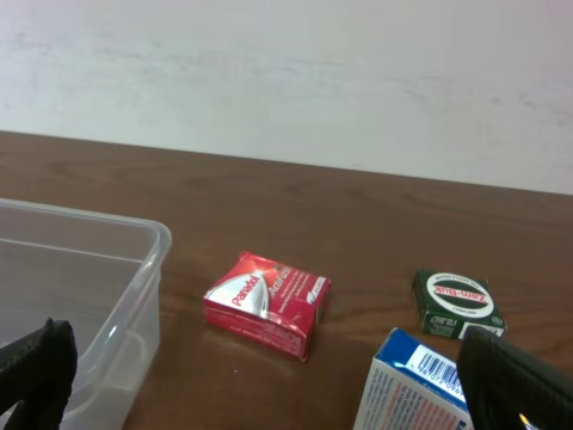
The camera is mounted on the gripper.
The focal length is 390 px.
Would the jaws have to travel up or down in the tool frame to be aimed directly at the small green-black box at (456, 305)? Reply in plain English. In the tool frame, the vertical direction toward the small green-black box at (456, 305) is down.
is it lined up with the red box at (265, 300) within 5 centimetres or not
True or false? False
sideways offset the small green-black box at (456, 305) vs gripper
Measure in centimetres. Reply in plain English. Compared with the fingertips, the small green-black box at (456, 305) sits off to the side by 15.7 centimetres right.
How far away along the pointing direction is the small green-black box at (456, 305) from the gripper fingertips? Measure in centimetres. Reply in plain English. To be level with the small green-black box at (456, 305), the gripper must still advance 19.0 centimetres.
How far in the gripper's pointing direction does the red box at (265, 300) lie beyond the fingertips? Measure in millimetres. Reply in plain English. In the pointing direction, the distance still to close between the jaws and the red box at (265, 300) is 173 millimetres.
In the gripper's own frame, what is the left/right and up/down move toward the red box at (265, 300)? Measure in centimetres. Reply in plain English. To center the red box at (265, 300) on the tool axis, the gripper moves 0.2 centimetres left and 11.4 centimetres down.
